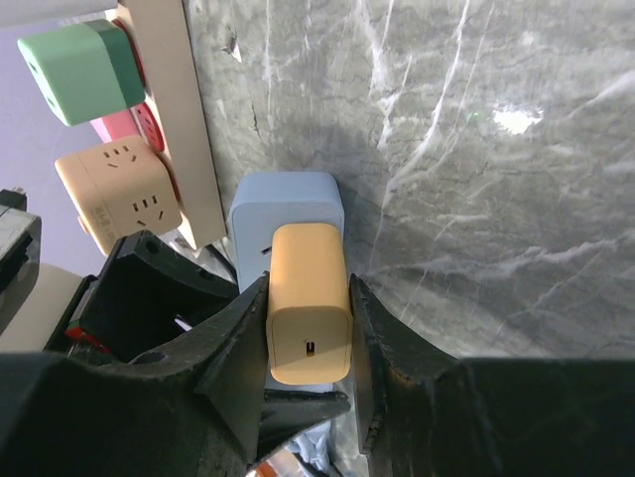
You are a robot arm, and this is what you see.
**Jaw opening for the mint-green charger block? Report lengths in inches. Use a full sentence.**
The span of the mint-green charger block from edge to edge is 1.9 in.

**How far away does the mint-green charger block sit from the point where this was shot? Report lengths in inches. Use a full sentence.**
Looking through the camera, the mint-green charger block is about 7.5 in away.

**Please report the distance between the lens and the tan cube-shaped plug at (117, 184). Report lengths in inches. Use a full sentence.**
The range from the camera to the tan cube-shaped plug at (117, 184) is 9.4 in.

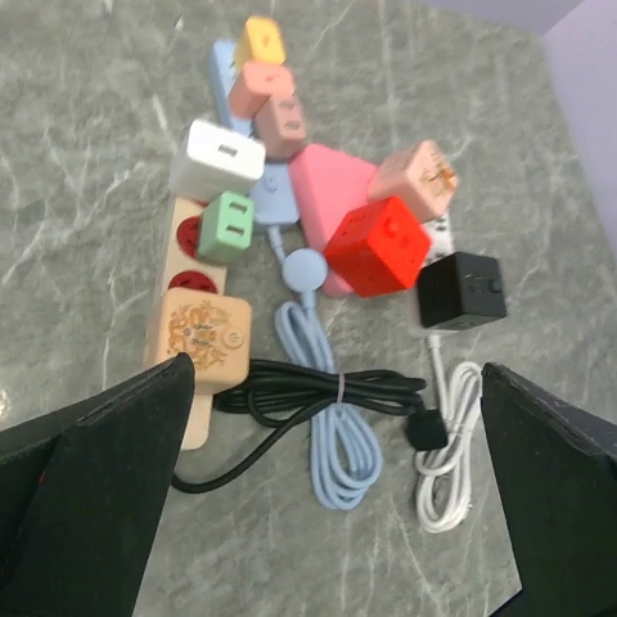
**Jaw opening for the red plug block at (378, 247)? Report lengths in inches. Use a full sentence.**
The span of the red plug block at (378, 247) from edge to edge is 3.1 in.

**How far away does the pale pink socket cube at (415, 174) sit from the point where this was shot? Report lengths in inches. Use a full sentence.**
Looking through the camera, the pale pink socket cube at (415, 174) is about 17.2 in away.

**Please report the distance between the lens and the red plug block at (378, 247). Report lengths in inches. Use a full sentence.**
The range from the camera to the red plug block at (378, 247) is 15.5 in.

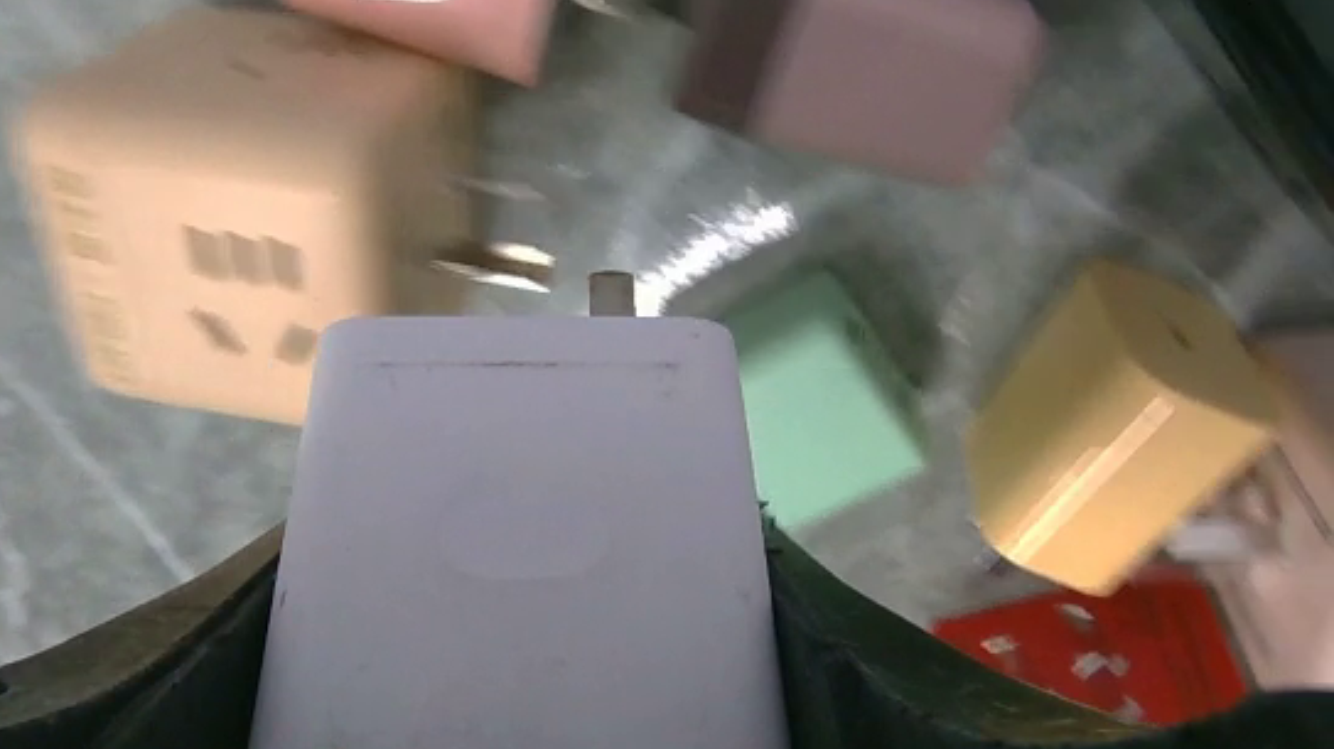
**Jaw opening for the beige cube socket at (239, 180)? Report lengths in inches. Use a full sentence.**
The span of the beige cube socket at (239, 180) from edge to edge is 2.7 in.

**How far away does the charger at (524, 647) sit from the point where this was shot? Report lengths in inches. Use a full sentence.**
Looking through the camera, the charger at (524, 647) is about 3.8 in away.

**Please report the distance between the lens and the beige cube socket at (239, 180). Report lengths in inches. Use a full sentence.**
The range from the camera to the beige cube socket at (239, 180) is 5.4 in.

